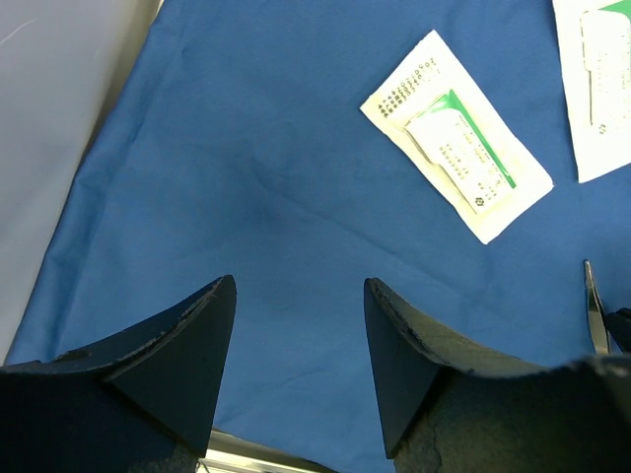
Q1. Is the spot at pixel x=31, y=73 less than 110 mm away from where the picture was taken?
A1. nope

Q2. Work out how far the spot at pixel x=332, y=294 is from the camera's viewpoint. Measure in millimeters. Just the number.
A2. 271

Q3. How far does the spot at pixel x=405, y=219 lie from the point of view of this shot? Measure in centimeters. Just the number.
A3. 26.0

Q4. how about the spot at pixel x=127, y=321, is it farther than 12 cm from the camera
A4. yep

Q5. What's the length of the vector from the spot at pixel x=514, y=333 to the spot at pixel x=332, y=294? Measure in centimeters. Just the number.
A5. 15.0

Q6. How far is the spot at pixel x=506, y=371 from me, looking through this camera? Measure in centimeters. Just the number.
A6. 6.0

